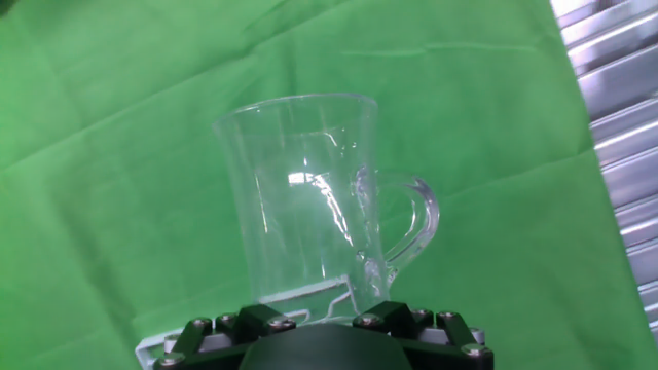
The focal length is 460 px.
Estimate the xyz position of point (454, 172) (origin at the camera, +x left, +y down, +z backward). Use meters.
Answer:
(-0.103, -0.007, -0.389)

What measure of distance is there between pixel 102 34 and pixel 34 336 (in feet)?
1.033

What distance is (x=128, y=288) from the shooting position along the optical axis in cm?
45.0

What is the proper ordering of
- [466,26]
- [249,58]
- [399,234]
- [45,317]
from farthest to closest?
[45,317], [399,234], [249,58], [466,26]

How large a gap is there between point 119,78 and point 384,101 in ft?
0.734

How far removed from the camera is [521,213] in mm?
391

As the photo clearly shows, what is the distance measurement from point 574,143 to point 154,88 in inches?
13.63

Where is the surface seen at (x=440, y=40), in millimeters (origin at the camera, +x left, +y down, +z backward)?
(-84, -109, -361)

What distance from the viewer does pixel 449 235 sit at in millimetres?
405

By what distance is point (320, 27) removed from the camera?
0.368 meters

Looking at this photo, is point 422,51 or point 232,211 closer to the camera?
point 422,51

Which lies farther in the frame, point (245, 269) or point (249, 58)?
point (245, 269)

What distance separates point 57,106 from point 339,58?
0.823 feet

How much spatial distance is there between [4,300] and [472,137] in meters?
0.479

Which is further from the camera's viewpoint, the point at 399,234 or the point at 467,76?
the point at 399,234

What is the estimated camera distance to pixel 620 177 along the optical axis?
380 mm

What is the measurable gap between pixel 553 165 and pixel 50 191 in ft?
1.450

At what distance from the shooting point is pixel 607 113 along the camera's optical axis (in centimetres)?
36.8

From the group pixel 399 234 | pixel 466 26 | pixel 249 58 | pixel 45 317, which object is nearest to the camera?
pixel 466 26

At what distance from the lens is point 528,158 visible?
1.240 ft

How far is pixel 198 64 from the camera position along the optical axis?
0.385 metres

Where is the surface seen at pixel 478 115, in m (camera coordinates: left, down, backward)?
(-0.118, -0.052, -0.373)

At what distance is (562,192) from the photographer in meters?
0.381
